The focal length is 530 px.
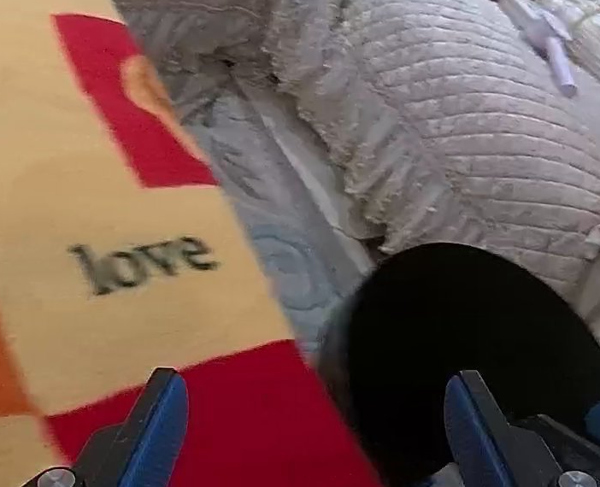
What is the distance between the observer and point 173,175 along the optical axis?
24.1 cm

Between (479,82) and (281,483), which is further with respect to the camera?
(479,82)

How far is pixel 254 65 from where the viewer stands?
3.875 feet

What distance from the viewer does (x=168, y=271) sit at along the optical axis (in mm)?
207

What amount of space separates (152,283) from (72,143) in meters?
0.08

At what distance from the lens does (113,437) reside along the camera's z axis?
91mm

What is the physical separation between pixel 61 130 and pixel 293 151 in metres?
0.88

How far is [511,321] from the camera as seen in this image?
1.082 feet

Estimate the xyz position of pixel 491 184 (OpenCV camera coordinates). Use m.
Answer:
(0.274, -0.085, 0.716)

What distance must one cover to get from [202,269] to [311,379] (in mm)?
63

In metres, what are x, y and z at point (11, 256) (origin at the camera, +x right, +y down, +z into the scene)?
(-0.111, 0.005, 0.181)

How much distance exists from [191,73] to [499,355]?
997 mm

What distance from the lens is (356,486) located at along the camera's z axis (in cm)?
18.1

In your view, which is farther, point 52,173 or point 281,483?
point 52,173

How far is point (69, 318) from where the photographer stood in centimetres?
17.7

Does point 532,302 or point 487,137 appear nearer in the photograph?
point 532,302

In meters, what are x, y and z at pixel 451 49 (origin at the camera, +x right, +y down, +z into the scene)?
(0.244, -0.315, 0.790)

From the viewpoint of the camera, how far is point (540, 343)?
12.72 inches

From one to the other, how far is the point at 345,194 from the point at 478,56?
37.6 cm

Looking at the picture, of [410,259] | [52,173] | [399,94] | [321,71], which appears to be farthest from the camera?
[321,71]

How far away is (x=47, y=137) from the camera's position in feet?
0.73

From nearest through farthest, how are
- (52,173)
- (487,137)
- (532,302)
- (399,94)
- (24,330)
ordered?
(24,330), (52,173), (532,302), (487,137), (399,94)

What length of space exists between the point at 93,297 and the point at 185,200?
68 mm
